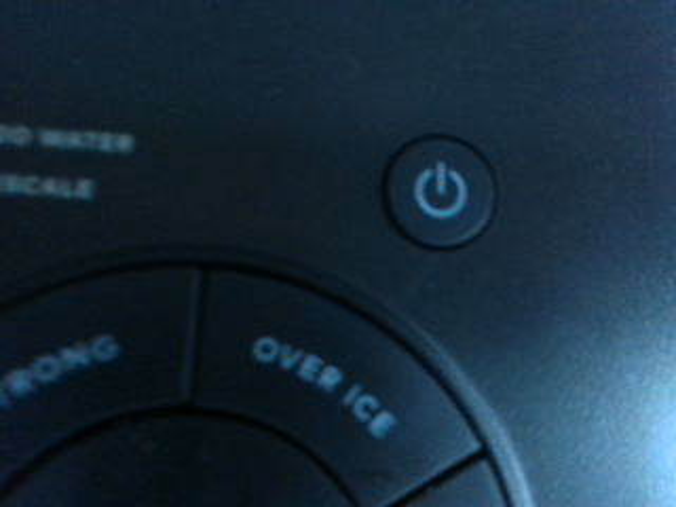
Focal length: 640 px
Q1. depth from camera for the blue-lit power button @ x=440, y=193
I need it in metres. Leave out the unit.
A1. 0.068

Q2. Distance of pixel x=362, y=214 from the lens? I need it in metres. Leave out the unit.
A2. 0.066

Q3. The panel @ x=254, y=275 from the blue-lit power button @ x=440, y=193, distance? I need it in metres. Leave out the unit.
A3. 0.021

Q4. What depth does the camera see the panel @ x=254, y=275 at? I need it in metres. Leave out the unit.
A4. 0.063

